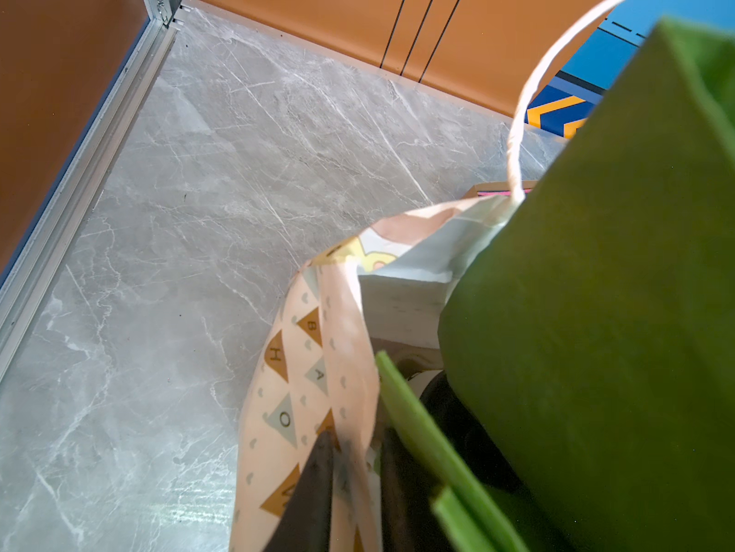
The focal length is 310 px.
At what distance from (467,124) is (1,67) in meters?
0.558

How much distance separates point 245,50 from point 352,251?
0.480 meters

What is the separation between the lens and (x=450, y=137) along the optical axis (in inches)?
19.58

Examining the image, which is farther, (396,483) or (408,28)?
(408,28)

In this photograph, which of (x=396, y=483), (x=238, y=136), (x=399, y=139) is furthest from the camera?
(x=399, y=139)

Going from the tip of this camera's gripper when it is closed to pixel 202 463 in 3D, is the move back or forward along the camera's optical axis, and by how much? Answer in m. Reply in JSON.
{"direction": "forward", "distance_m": 0.171}

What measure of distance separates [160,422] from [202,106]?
13.43 inches

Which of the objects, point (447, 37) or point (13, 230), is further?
point (447, 37)

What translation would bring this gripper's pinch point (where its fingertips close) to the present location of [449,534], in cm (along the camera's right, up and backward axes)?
(1.6, 0.9, 4.3)

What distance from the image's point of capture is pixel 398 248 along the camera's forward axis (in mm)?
91

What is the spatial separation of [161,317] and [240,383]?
97 millimetres

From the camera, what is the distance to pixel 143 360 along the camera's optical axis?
27.8 cm

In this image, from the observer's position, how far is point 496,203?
95 millimetres

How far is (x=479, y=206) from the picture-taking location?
0.094 meters

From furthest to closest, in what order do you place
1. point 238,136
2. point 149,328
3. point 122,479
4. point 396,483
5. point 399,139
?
point 399,139 → point 238,136 → point 149,328 → point 122,479 → point 396,483

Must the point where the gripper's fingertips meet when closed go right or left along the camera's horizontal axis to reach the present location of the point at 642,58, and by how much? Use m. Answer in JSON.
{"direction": "right", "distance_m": 0.043}

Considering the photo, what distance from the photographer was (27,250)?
0.989 ft

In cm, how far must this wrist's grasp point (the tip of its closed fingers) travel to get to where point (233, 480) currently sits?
24.0

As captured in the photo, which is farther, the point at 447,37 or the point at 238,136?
the point at 447,37

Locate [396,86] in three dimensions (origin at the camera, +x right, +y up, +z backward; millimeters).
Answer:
(46, 288, -498)

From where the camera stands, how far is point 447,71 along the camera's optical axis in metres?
0.529

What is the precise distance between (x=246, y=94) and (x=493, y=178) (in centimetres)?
38.1

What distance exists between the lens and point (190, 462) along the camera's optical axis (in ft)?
0.869

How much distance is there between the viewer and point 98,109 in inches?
14.88

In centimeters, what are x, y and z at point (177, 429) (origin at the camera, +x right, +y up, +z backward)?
(-16.7, -12.7, -26.9)

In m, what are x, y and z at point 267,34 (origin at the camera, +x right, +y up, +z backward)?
(-0.150, 0.337, -0.451)

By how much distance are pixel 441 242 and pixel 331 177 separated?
33.2 cm
